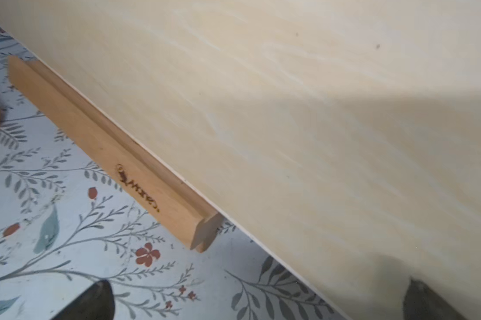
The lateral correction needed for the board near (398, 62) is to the right.
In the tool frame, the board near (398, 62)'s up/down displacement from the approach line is 7 cm up.
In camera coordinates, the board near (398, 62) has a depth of 9 cm.
